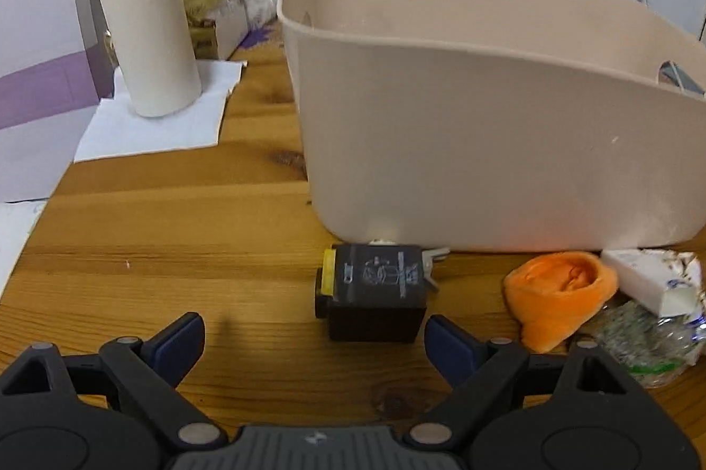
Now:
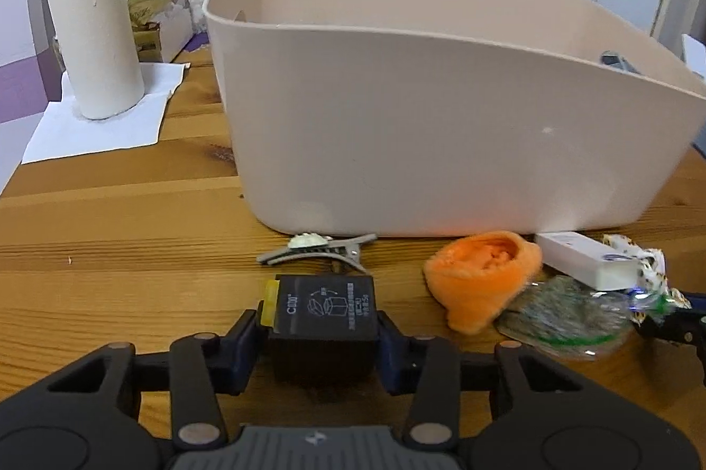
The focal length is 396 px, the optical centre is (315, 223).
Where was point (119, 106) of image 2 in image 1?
[176, 104]
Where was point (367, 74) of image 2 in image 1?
[454, 91]
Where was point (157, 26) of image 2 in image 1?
[212, 23]
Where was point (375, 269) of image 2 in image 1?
[447, 281]
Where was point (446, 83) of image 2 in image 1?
[531, 103]
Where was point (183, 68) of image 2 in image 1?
[241, 66]
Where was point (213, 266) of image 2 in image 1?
[279, 276]
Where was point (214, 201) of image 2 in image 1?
[280, 207]
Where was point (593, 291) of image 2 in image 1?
[658, 317]
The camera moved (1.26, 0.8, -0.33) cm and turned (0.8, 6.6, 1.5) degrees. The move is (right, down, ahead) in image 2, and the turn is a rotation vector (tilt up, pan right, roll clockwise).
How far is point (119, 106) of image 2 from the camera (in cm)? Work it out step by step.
Same point in image 1: (176, 104)
Lens distortion: too large to triangulate
Depth ≈ 29.5 cm
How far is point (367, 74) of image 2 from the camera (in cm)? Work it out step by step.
Same point in image 1: (454, 91)
Lens distortion: too large to triangulate
Depth ≈ 12.7 cm
